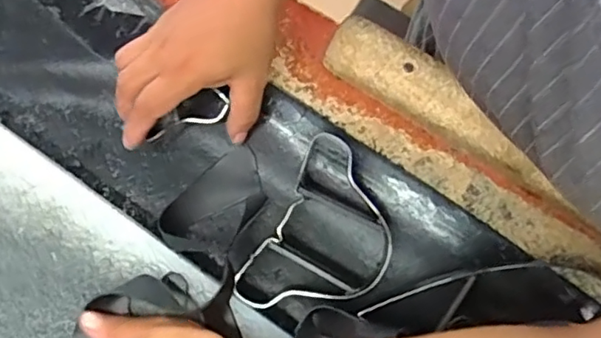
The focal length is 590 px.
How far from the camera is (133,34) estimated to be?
473 mm

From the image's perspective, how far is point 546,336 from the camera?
29.8 centimetres

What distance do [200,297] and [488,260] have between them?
0.210m

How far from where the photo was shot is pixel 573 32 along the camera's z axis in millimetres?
248

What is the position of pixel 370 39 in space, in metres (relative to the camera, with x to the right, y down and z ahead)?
(0.051, -0.096, 0.436)

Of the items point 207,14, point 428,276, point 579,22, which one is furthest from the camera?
point 428,276

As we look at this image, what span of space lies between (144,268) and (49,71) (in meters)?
0.186

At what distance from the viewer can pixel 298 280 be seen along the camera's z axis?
44.9 centimetres

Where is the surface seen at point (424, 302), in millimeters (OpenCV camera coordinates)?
(86, 92, 407)

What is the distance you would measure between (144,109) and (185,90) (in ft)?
0.117

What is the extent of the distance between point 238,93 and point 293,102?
0.172 feet

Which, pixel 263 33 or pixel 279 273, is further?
pixel 279 273

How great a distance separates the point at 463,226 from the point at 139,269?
23.7 cm

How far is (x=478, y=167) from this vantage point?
446mm

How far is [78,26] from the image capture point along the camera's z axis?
47.7 centimetres

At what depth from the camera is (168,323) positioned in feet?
1.245

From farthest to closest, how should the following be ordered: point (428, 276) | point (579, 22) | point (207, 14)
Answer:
point (428, 276) > point (207, 14) > point (579, 22)

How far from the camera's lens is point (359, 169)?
446 mm

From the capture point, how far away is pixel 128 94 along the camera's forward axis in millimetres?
424

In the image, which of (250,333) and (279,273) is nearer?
(250,333)

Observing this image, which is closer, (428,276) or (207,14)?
(207,14)

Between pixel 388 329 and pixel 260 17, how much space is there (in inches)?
8.99

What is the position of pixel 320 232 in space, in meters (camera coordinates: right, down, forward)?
(0.016, 0.049, 0.458)
